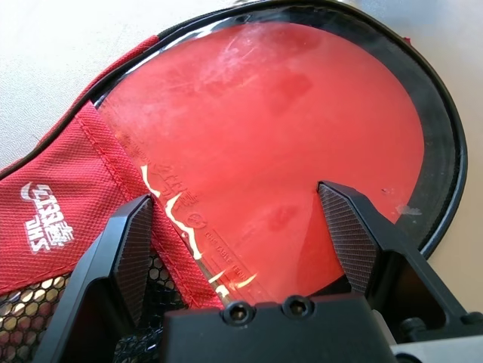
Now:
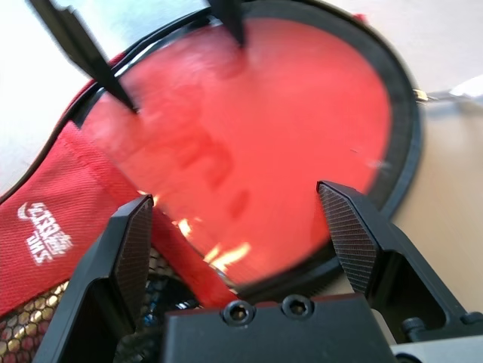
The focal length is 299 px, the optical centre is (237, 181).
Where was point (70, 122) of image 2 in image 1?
[90, 103]
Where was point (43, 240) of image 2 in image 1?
[43, 227]
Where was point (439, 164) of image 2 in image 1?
[479, 213]
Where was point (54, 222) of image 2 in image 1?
[58, 210]
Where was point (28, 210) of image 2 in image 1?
[32, 191]
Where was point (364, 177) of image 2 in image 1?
[394, 214]
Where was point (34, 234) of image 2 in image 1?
[34, 219]
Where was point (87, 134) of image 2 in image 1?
[107, 120]
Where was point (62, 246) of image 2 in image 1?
[62, 238]
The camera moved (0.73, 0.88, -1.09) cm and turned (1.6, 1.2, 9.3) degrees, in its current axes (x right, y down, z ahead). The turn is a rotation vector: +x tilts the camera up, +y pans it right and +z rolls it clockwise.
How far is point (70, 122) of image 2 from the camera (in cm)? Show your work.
In image 1: (90, 103)
Lens distortion: small
Without the rotation = (90, 103) rotated by (-1.6, -1.2, -9.3) degrees = (73, 136)
Disparity in y = 136 − 122 = 14 px
Pixels from centre = 136 − 181 = -45 px
Depth = (focal length × move down − pixels from centre × move ahead) / disparity = (299 × 0.88 − (-45) × (-1.09)) / 14 = (263.12 − 49.05) / 14 = 214.07 / 14 = 15.3 cm
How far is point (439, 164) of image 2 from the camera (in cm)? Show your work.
In image 1: (479, 213)
Lens distortion: small
Without the rotation = (479, 213) rotated by (-1.6, -1.2, -9.3) degrees = (472, 182)
Disparity in x = 472 − 439 = 33 px
Pixels from centre = 472 − 237 = 235 px
Depth = (focal length × move right − pixels from centre × move ahead) / disparity = (299 × 0.73 − 235 × (-1.09)) / 33 = (218.27 − (-256.15)) / 33 = 474.42 / 33 = 14.4 cm
